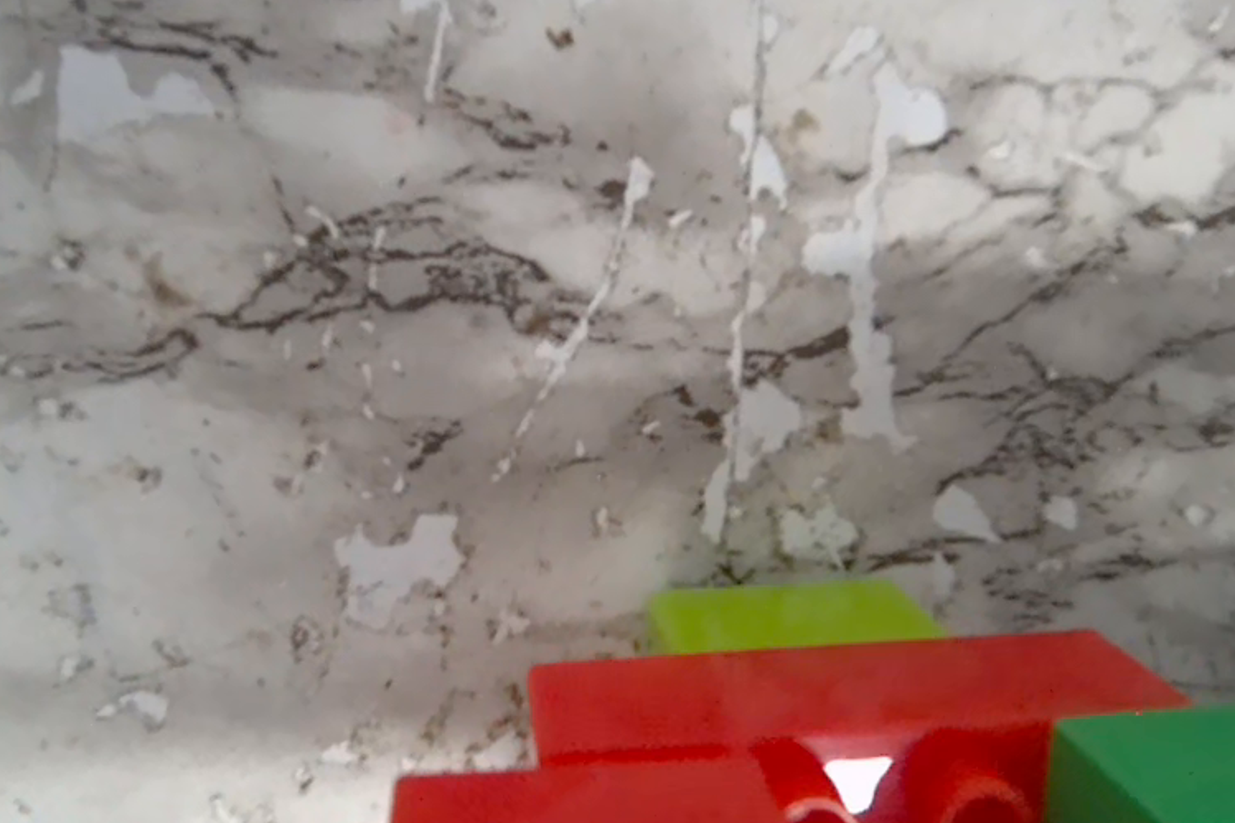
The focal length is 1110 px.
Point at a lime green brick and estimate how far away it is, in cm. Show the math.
Pixel: (843, 609)
Edge pixels: (650, 624), (920, 608)
Apparent size = sqrt((920 - 650)^2 + (624 - 608)^2) = 270 px
Real size: about 3.1 cm
Depth = focal length * real size / apparent size = 1110 * 3.1 / 270 = 12.7 cm
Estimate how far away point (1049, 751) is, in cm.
10.3
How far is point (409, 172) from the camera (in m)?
0.129
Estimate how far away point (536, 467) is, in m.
0.135
